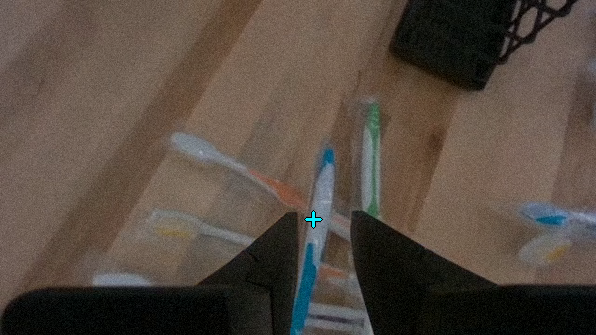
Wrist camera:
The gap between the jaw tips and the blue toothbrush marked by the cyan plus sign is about 0.089m.
